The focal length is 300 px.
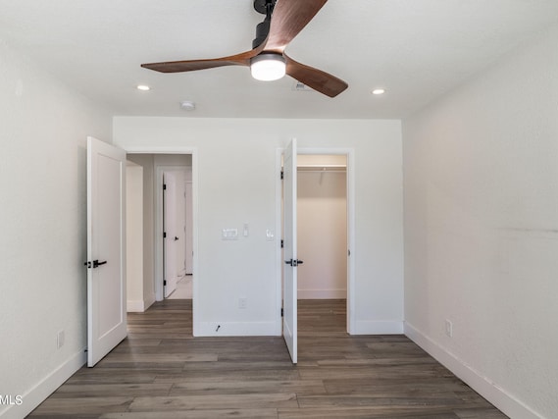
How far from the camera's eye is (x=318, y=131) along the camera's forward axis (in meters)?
3.35

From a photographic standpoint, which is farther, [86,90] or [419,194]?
[419,194]

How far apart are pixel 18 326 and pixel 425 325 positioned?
10.9 ft

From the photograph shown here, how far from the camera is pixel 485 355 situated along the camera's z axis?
2.21 m

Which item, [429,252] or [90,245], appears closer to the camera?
[90,245]

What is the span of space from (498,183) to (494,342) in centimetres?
109

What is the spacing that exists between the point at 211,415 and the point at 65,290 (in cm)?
148

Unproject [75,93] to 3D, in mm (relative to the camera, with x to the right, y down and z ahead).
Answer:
(-1714, -972, 2438)

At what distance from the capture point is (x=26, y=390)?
190 centimetres

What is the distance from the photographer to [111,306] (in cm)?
281

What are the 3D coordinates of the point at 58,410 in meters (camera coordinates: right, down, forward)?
(-1.49, 1.35, 1.95)

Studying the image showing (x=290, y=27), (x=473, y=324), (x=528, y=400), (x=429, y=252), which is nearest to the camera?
(x=290, y=27)

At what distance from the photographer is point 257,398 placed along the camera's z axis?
2.14 m

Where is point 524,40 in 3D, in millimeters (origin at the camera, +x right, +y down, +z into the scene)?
(1457, -1005, 1852)

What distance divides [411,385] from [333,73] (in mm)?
2445

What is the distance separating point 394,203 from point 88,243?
3049 mm

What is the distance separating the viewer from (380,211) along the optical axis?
3.39 m

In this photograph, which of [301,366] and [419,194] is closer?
[301,366]

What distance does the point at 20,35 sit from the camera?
5.50 feet

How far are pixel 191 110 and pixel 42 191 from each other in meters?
1.46

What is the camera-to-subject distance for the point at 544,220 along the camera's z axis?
179cm

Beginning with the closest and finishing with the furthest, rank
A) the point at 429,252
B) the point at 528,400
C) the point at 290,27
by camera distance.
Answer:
the point at 290,27 → the point at 528,400 → the point at 429,252

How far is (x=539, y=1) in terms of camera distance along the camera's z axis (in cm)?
152
